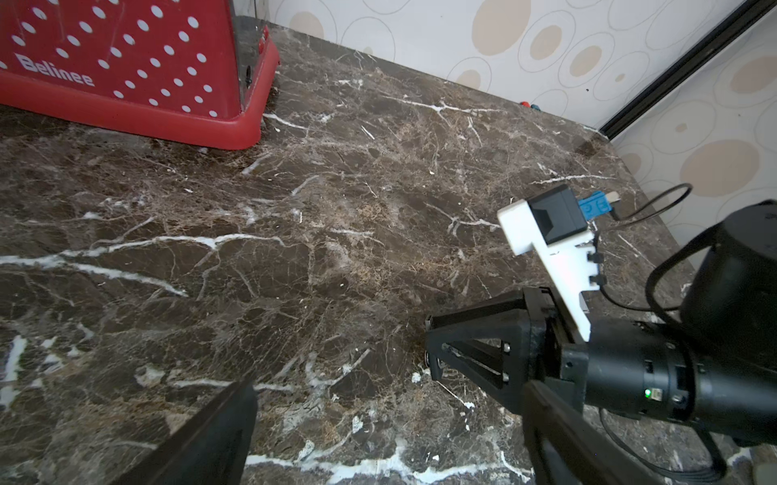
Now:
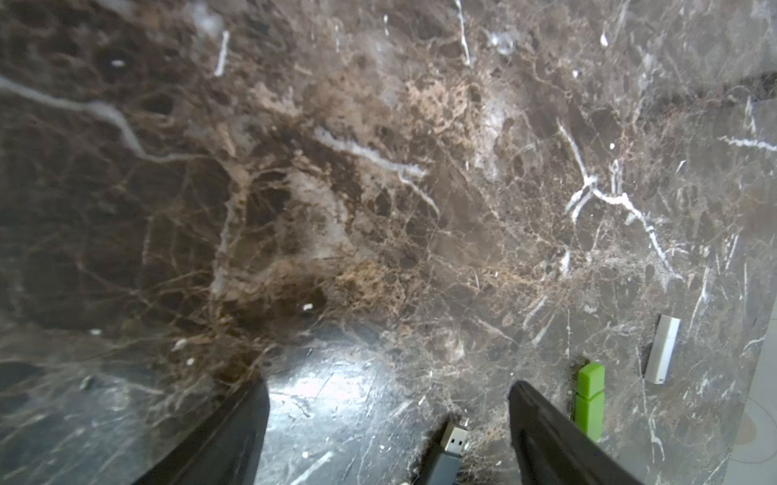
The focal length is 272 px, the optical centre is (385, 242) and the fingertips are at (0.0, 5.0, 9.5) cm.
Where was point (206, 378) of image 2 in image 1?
[311, 313]
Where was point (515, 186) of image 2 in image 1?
[415, 229]
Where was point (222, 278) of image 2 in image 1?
[311, 277]
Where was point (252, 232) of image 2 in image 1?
[317, 262]
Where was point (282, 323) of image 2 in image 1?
[334, 291]
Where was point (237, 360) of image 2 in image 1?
[321, 306]
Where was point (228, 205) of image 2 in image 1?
[309, 255]
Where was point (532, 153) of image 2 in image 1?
[417, 216]
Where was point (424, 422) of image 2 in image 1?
[413, 336]
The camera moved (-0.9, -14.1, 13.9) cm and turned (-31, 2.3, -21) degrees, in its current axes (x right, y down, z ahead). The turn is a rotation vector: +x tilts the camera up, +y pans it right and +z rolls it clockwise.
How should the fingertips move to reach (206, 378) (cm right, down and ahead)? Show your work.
In image 1: (311, 313)
Lens distortion: small
Without the rotation = (311, 313) rotated by (31, -2.3, 21) degrees = (303, 130)
Parallax in y = 130 - 378 = -248 px
Pixels from centre = 130 - 242 = -112 px
Depth = (focal length * move down - pixels from centre * move ahead) / parallax = (272 * (-14.1) - (-112) * 13.9) / (-248) = (-3835.2 - (-1556.8)) / (-248) = -2278.4 / (-248) = 9.2 cm
Right of the camera ~ -6.1 cm
Down from the camera ~ 4.3 cm
From the fingertips = (right, down, depth) - fingertips = (-6.1, 4.3, 9.2) - (0.0, 5.0, 9.5) = (-6.1, -0.7, -0.3) cm
Between the fingers? no
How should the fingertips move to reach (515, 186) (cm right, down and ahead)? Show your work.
In image 1: (415, 229)
Lens distortion: small
Without the rotation = (415, 229) rotated by (31, -2.3, 21) degrees = (442, 78)
Parallax in y = 78 - 186 = -108 px
Pixels from centre = 78 - 242 = -164 px
Depth = (focal length * move down - pixels from centre * move ahead) / parallax = (272 * (-14.1) - (-164) * 13.9) / (-108) = (-3835.2 - (-2279.6)) / (-108) = -1555.6 / (-108) = 14.4 cm
Right of the camera ~ 6.9 cm
Down from the camera ~ -2.8 cm
From the fingertips = (right, down, depth) - fingertips = (6.9, -2.8, 14.4) - (0.0, 5.0, 9.5) = (6.9, -7.8, 4.9) cm
Between the fingers? no
